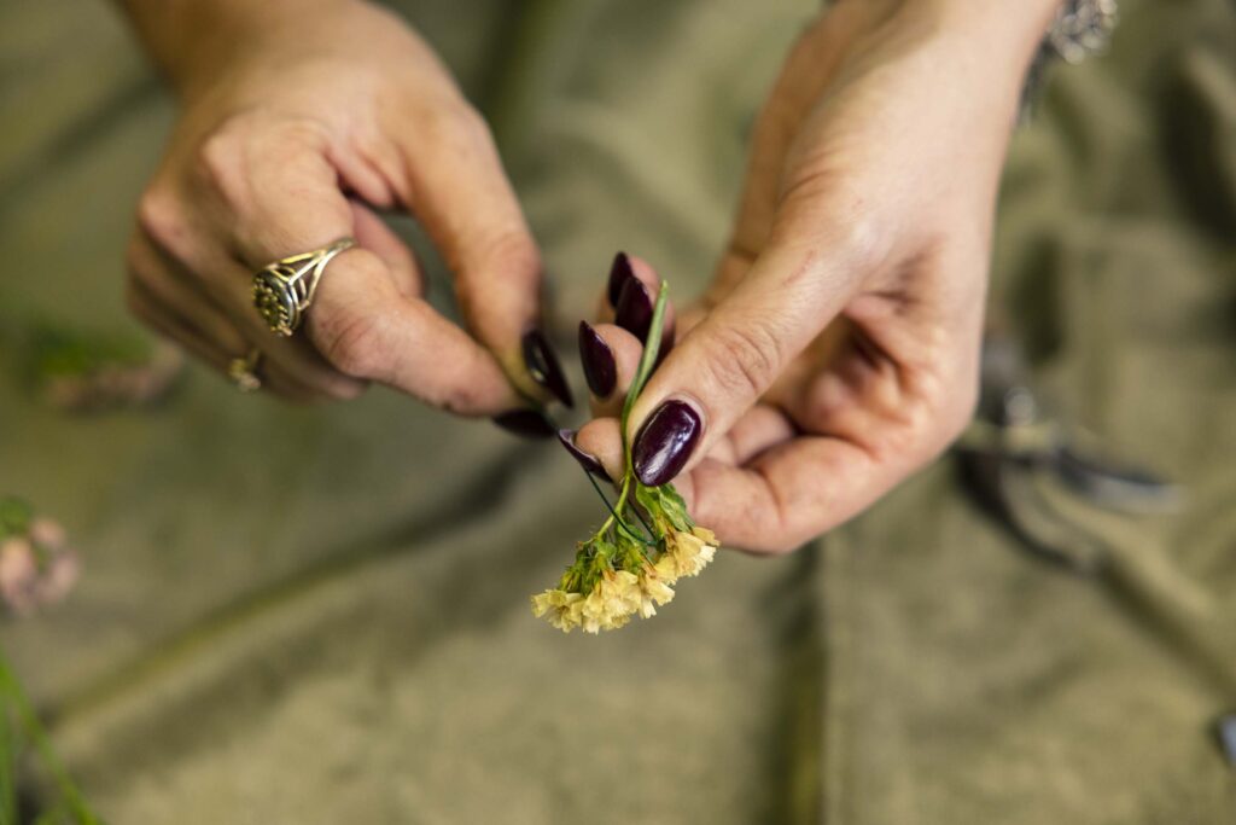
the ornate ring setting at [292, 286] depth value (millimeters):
329
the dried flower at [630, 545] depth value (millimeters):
297
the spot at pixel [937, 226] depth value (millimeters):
340
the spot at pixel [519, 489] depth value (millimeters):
452
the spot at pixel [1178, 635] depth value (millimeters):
407
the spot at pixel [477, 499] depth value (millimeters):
458
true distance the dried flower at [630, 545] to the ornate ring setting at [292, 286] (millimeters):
90
